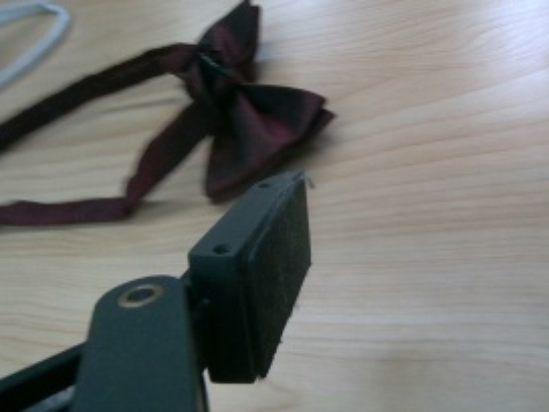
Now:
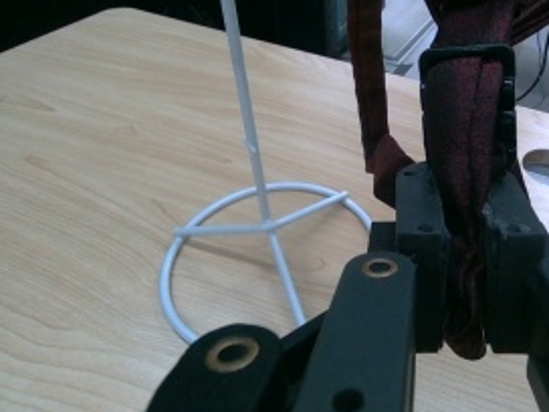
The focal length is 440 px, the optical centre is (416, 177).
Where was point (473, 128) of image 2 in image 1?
moved
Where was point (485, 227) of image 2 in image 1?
on the gripper
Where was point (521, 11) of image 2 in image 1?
moved
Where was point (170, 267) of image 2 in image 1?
out of view
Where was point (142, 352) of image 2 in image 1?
out of view
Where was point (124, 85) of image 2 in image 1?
out of view
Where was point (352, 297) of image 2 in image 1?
on the gripper
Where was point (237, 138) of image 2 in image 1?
out of view
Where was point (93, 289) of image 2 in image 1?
out of view
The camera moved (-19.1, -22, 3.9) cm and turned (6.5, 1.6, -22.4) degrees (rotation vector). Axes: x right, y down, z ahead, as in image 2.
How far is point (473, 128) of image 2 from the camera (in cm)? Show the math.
In image 1: it moved, so can't triangulate
Estimated depth ≈ 8.9 cm
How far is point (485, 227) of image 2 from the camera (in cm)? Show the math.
In image 1: it moves with the camera, so can't triangulate
Estimated depth ≈ 8.4 cm
